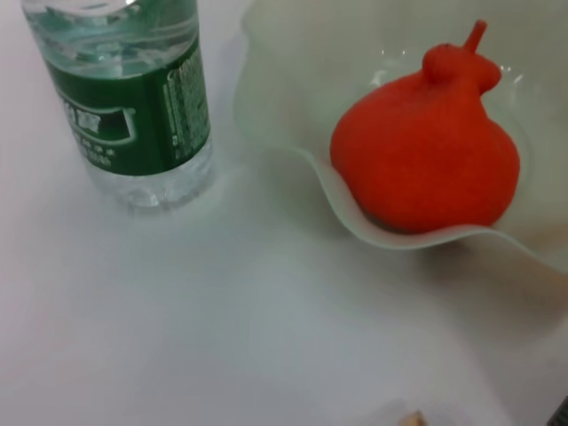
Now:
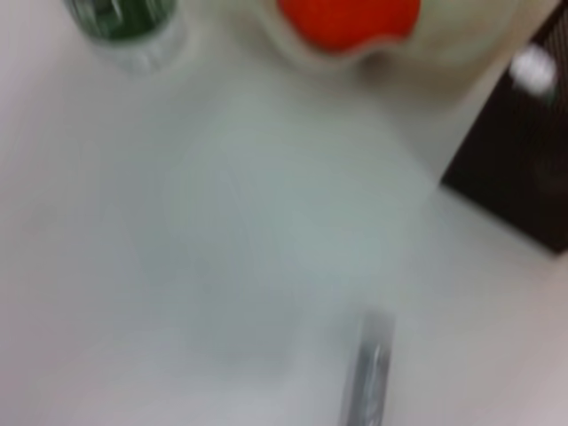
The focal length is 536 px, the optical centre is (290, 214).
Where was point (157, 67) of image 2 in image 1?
[167, 208]
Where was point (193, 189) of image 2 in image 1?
[174, 385]
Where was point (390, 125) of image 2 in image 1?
[466, 339]
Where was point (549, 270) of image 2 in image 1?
out of view
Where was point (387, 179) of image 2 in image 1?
[460, 422]
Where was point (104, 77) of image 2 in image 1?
[96, 208]
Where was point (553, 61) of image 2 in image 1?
out of view
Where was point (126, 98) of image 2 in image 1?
[116, 240]
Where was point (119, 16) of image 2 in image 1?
[131, 137]
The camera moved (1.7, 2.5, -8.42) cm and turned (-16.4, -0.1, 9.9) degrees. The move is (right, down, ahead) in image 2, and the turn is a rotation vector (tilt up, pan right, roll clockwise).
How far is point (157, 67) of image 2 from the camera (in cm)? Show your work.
In image 1: (167, 208)
Lens distortion: small
Without the rotation = (167, 208) rotated by (16.4, 0.1, -9.9) degrees = (150, 73)
Disparity in x = 150 − 157 = -7 px, too small to triangulate
Estimated depth ≈ 33.2 cm
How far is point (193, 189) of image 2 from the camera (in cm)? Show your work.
In image 1: (174, 385)
Lens distortion: small
Without the rotation = (174, 385) rotated by (16.4, 0.1, -9.9) degrees = (198, 243)
Disparity in y = 243 − 189 = 54 px
Pixels from centre = 243 − 214 = 29 px
Depth = (focal length × move down − pixels from centre × move ahead) ÷ disparity = (536 × 2.5 − 29 × (-8.42)) ÷ 54 = (1340 − (-244.18)) ÷ 54 = 1584.18 ÷ 54 = 29.3 cm
